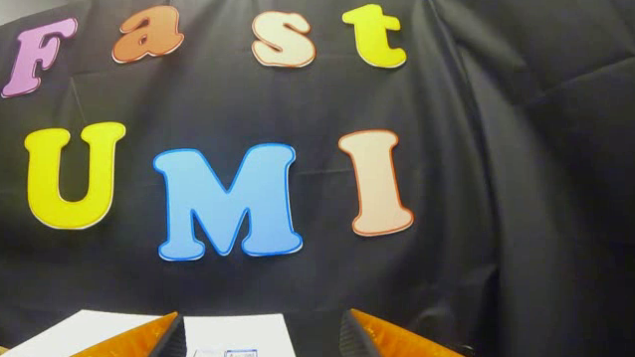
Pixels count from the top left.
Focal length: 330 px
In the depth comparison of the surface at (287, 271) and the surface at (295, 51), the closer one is the surface at (287, 271).
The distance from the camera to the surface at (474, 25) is 80 cm.
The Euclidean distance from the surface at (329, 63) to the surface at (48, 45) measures 93 cm.
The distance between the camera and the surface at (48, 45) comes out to 71 cm.
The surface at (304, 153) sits 81 cm from the camera.
